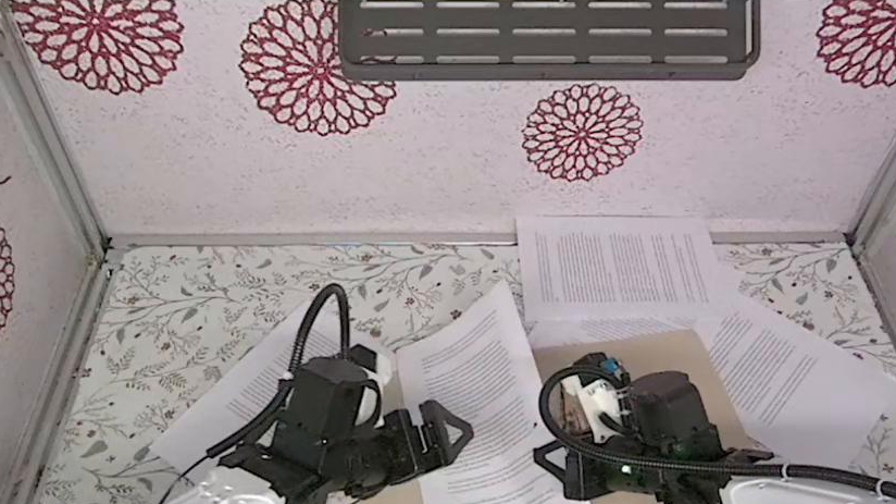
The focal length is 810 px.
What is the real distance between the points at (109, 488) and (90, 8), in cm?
58.4
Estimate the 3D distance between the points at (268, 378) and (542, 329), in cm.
37.9
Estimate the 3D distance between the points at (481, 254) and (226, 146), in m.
0.40
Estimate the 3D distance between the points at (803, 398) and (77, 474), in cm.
92.4
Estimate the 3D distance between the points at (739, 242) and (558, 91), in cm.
38.2
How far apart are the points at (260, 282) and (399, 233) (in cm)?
23.1
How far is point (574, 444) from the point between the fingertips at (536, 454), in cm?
11.3
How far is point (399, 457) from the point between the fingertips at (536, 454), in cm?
20.4
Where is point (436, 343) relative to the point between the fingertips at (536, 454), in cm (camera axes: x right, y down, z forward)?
-11.6, -12.1, 15.8
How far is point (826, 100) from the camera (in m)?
1.10
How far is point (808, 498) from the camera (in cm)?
59.1
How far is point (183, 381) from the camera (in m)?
1.07
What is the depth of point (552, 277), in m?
1.19
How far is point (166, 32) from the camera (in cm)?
101.2
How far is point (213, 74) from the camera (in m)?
1.07
